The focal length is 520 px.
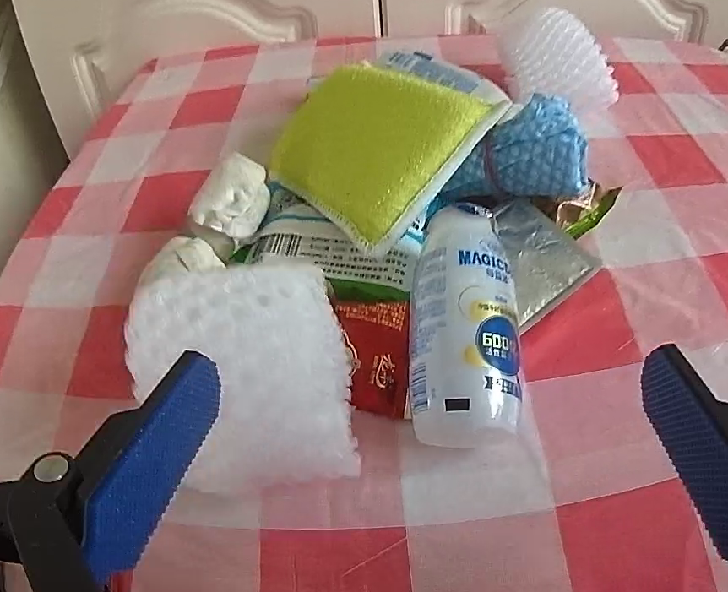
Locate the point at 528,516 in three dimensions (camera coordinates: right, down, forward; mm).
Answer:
(58, 85, 177)

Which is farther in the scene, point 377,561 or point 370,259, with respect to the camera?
point 370,259

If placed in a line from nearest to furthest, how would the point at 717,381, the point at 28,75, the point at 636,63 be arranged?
the point at 717,381 → the point at 636,63 → the point at 28,75

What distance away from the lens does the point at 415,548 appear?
0.176 m

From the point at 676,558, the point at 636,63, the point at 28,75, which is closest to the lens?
the point at 676,558

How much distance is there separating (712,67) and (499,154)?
314 mm

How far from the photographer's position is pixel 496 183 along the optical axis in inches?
9.49

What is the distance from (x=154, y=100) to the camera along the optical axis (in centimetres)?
40.8

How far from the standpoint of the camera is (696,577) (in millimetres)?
146

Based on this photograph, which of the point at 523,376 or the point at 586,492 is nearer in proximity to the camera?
the point at 586,492

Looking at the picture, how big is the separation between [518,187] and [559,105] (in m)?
0.045

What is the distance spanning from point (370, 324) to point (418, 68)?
0.518 ft

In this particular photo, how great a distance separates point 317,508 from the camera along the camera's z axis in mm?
190

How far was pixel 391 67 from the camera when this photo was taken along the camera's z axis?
0.286 metres

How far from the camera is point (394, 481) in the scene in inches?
7.62

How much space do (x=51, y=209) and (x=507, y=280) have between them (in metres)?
0.318

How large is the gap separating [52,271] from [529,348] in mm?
279

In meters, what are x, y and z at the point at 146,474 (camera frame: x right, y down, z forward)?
(-0.040, 0.034, 0.086)

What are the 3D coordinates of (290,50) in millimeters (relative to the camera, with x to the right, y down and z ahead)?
(-72, -220, 433)

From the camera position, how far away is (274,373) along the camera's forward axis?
169 millimetres

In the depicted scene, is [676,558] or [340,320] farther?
[340,320]

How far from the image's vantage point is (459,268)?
19.3 centimetres

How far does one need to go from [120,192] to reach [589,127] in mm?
327
